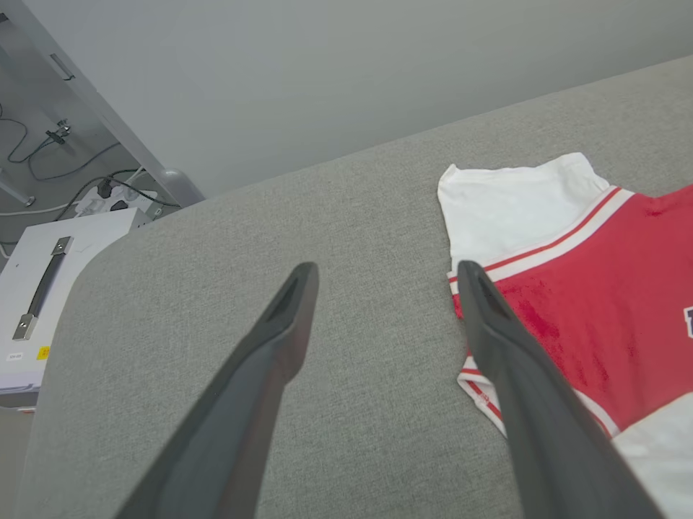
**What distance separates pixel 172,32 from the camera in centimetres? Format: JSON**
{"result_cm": 43.9}

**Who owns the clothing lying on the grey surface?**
Can't tell from the photo.

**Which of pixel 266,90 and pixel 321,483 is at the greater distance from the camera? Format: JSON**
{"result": "pixel 266,90"}

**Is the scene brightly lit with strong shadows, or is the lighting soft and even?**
The lighting is soft and fairly even, with no strong shadows.

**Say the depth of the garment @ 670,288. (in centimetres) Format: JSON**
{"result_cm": 22.3}

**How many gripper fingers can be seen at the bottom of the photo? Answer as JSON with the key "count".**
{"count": 2}

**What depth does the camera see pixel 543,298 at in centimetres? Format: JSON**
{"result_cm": 24.0}

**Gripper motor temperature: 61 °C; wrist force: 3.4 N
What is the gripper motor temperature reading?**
The gripper motor temperature reads 61 °C.

